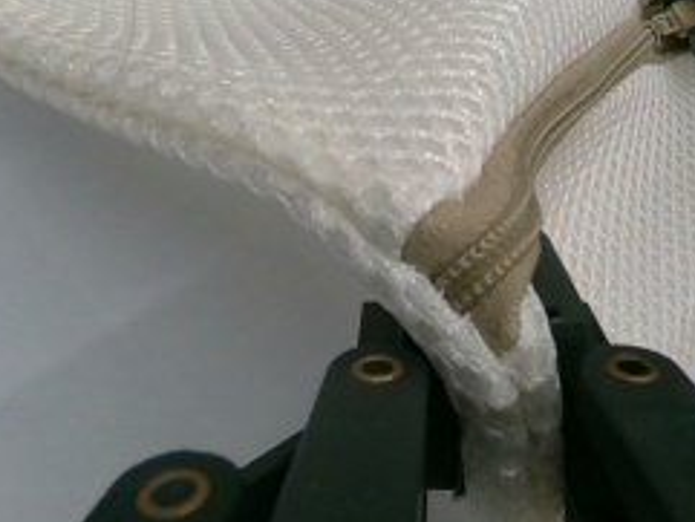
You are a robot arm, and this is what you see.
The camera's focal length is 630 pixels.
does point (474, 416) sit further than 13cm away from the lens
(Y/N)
N
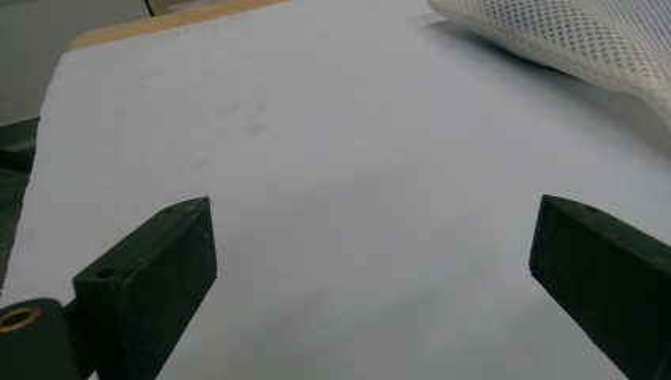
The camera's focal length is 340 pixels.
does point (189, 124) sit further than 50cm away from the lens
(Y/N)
N
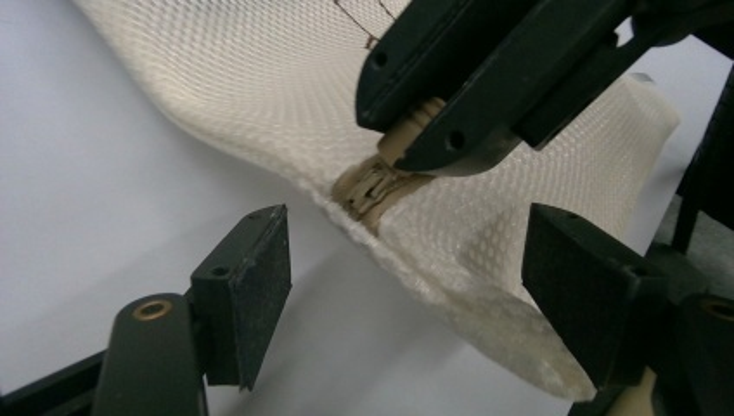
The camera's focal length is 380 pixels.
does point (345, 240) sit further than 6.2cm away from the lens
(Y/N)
Y
